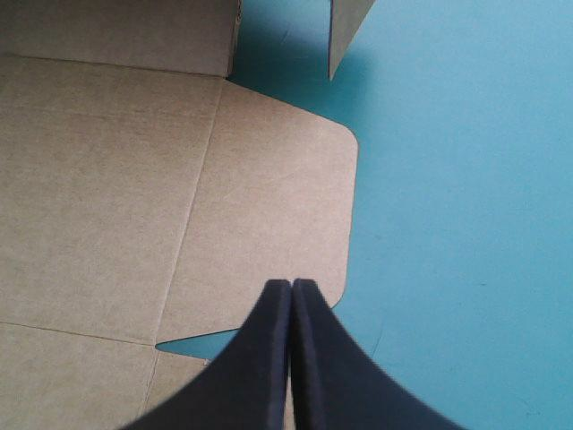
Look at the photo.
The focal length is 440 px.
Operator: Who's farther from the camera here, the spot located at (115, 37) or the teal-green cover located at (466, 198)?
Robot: The spot located at (115, 37)
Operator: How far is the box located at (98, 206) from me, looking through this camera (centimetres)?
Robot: 27.3 cm
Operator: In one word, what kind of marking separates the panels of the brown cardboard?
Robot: Crease
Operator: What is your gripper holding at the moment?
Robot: The gripper doesn't appear to be holding anything.
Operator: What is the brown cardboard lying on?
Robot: The brown cardboard is lying on a blue-green surface.
